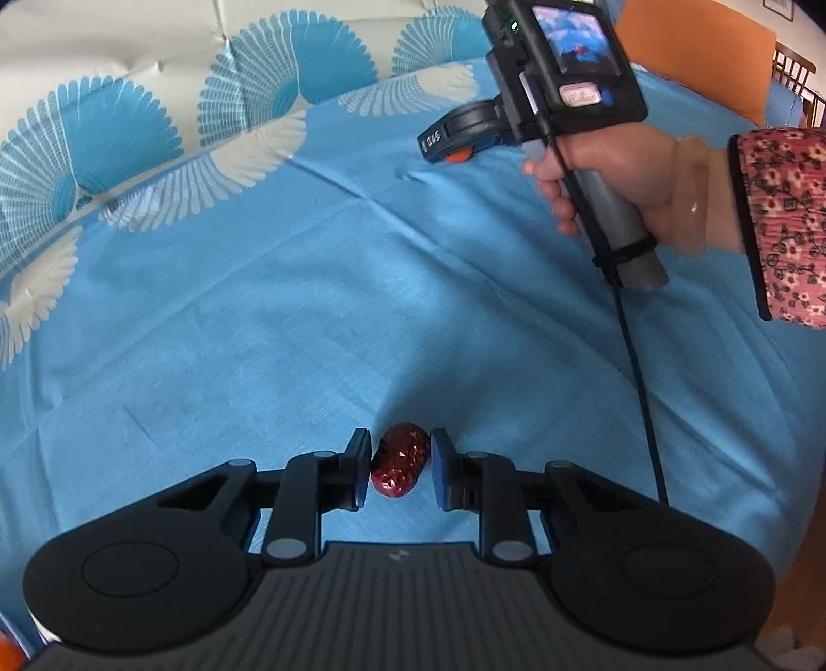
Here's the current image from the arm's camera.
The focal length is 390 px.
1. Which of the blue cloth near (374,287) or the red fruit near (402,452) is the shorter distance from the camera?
The nearer one is the red fruit.
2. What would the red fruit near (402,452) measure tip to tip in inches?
Probably 1.2in.
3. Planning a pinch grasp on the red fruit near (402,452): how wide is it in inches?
Around 0.7in, I'd say.
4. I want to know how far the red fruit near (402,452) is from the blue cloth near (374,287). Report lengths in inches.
Approximately 4.6in.
